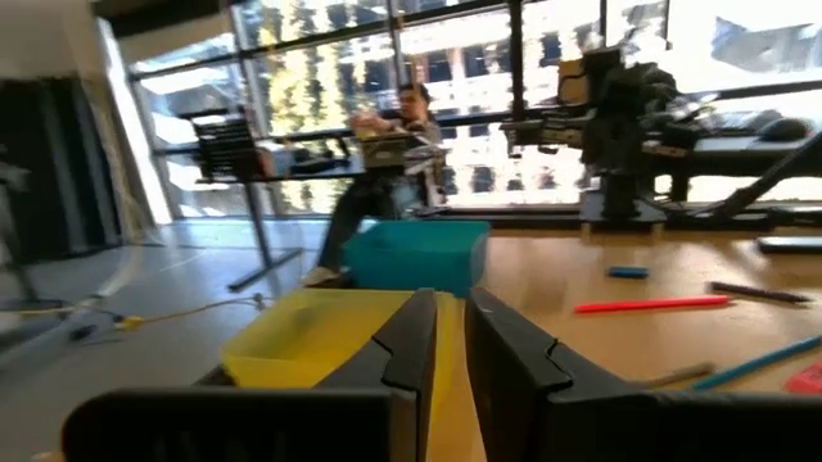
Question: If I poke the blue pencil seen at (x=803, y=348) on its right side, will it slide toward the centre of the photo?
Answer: Yes.

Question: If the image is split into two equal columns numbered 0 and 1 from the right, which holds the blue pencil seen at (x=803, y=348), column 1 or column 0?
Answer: Column 0.

